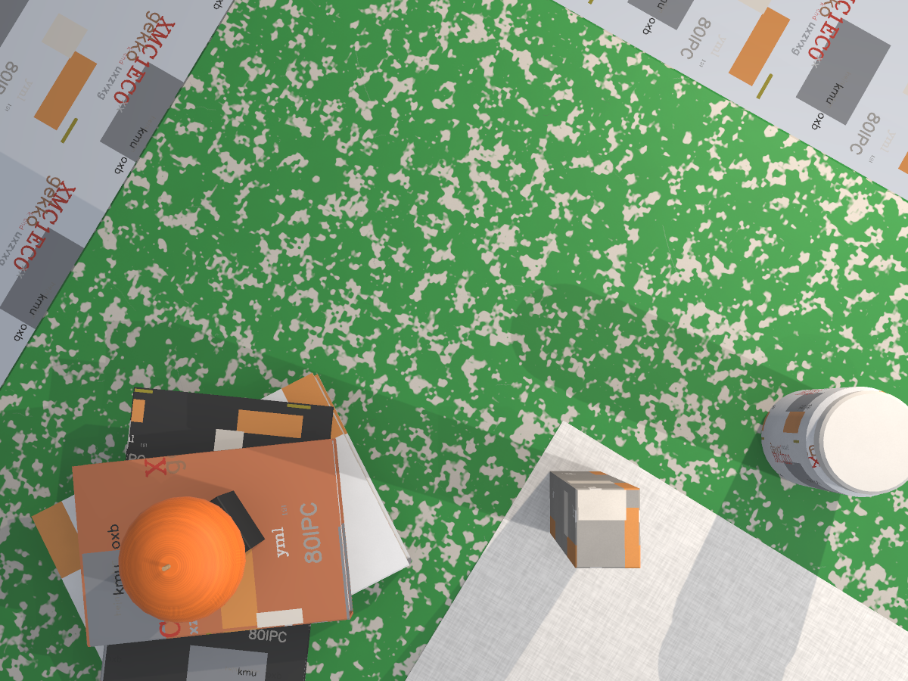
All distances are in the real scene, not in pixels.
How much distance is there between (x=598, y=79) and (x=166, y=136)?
31.9 cm

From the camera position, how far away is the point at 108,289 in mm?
859

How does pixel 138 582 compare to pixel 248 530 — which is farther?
pixel 248 530

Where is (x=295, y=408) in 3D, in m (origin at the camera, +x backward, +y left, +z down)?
(-0.812, 0.109, 0.046)

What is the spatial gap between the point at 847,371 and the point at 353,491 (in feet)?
1.194

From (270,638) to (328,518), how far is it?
0.314ft

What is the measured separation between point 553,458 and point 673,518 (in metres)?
0.096

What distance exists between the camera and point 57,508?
820 millimetres

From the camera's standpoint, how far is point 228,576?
26.70 inches

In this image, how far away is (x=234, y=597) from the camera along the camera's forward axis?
78.1cm

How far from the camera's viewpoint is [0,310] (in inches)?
60.22

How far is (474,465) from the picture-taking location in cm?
85.0

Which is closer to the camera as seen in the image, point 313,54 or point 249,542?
point 249,542

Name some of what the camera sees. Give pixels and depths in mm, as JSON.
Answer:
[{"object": "box", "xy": [595, 519], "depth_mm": 657}]

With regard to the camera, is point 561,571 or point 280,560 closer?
point 280,560

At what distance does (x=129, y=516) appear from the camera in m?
0.784

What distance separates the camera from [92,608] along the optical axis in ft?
2.562

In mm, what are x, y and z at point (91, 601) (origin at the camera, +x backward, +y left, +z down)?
(-781, 239, 172)
